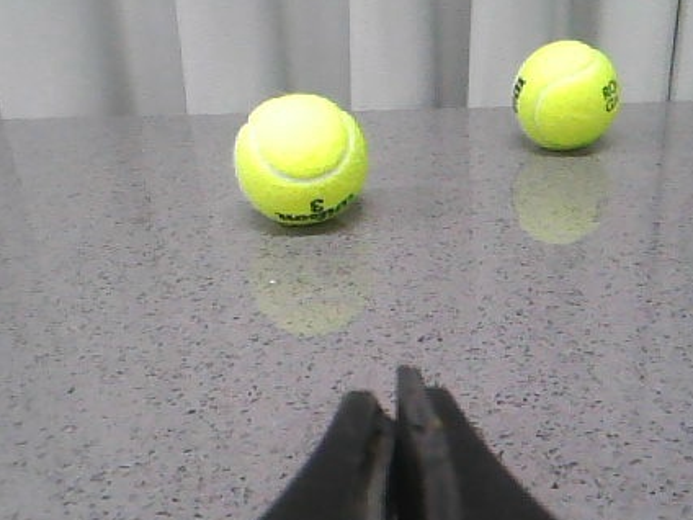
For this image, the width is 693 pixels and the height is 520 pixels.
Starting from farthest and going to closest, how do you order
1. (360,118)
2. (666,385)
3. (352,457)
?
(360,118), (666,385), (352,457)

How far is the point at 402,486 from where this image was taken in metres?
0.110

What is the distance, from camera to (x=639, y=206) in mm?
427

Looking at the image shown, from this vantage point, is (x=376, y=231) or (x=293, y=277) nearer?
(x=293, y=277)

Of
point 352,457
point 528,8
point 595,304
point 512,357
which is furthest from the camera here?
point 528,8

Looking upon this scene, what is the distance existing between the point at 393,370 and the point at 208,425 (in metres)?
0.069

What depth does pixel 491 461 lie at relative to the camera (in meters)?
0.095

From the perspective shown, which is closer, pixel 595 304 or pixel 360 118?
pixel 595 304

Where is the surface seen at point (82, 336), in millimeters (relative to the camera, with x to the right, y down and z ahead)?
(-109, 31, 340)

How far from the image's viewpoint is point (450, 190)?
1.556 ft

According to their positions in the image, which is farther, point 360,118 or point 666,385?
point 360,118

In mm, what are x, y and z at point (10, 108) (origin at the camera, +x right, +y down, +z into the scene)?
(-274, -124, 679)

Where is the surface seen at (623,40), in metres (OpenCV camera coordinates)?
(0.215, -0.171, 0.614)

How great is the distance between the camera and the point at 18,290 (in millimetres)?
388

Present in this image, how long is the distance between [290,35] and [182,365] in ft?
1.333

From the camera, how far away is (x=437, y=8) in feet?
2.057

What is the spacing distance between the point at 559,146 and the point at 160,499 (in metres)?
0.363

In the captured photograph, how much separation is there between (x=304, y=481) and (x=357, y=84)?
57.5 centimetres

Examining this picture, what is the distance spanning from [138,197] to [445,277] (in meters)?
0.225

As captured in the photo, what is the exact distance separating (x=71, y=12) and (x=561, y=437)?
55.3 cm

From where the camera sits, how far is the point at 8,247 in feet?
1.449

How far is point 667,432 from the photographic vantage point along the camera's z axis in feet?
0.812

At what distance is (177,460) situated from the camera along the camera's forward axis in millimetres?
256
